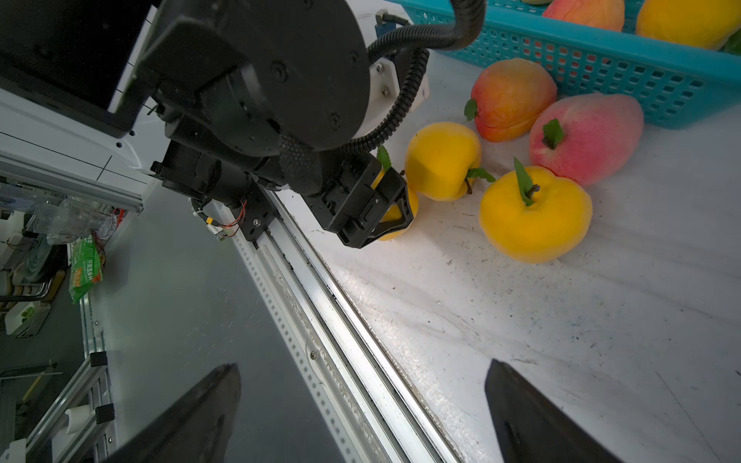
Input: Which side edge, right or left, could the pink-orange peach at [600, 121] reach with the shorter sideways trip?
Output: right
Input: Would the pink-orange peach mostly fit inside a crop of the image's right half?
Output: yes
